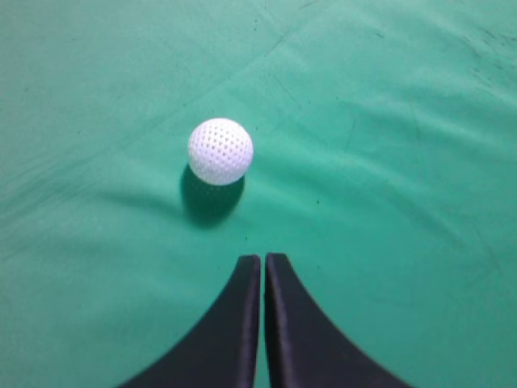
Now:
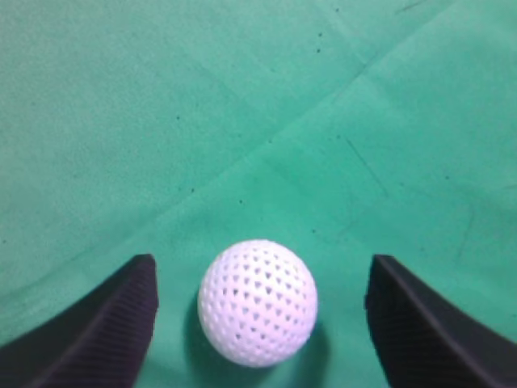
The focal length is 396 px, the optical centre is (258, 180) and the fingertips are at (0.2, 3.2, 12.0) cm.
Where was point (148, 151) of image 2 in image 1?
[159, 84]
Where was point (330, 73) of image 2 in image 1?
[263, 41]
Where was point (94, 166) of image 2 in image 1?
[129, 92]
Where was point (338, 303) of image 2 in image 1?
[271, 169]
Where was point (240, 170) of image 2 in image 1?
[212, 94]
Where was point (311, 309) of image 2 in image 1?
[249, 154]
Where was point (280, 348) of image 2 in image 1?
[230, 171]
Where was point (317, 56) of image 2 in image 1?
[255, 32]
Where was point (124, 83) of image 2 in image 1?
[146, 47]
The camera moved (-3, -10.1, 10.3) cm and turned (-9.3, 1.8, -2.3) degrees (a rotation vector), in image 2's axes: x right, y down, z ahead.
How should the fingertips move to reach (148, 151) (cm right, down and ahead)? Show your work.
Match in image 1: (159, 84)
Lens distortion: small
With the camera's turn undone = (159, 84) rotated by (9.3, -1.8, 2.3) degrees = (145, 7)
Parallax in y = 7 - 151 = -144 px
Pixels from centre = 7 - 180 = -173 px
Depth = (focal length * move down - pixels from centre * move ahead) / parallax = (396 * (-10.1) - (-173) * 10.3) / (-144) = (-3999.6 - (-1781.9)) / (-144) = -2217.7 / (-144) = 15.4 cm
Right of the camera = (x - centre x) * depth / focal length = (148 - 258) * 15.4 / 396 = -4.3 cm
Down from the camera = (y - centre y) * depth / focal length = (151 - 180) * 15.4 / 396 = -1.1 cm
From the fingertips = (right, down, depth) - fingertips = (-4.3, -1.1, 15.4) - (0.2, 3.2, 12.0) = (-4.5, -4.3, 3.4) cm
If I closed now, would that point be between the fingertips? no
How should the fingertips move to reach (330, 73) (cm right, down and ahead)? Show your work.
Match in image 1: (263, 41)
Lens distortion: small
With the camera's turn undone = (263, 41) rotated by (9.3, -1.8, 2.3) degrees = (258, -36)
Parallax in y = -36 - 73 = -109 px
Pixels from centre = -36 - 180 = -216 px
Depth = (focal length * move down - pixels from centre * move ahead) / parallax = (396 * (-10.1) - (-216) * 10.3) / (-109) = (-3999.6 - (-2224.8)) / (-109) = -1774.8 / (-109) = 16.3 cm
Right of the camera = (x - centre x) * depth / focal length = (330 - 258) * 16.3 / 396 = 3.0 cm
Down from the camera = (y - centre y) * depth / focal length = (73 - 180) * 16.3 / 396 = -4.4 cm
From the fingertips = (right, down, depth) - fingertips = (3.0, -4.4, 16.3) - (0.2, 3.2, 12.0) = (2.8, -7.6, 4.3) cm
If I closed now, would that point be between the fingertips? no
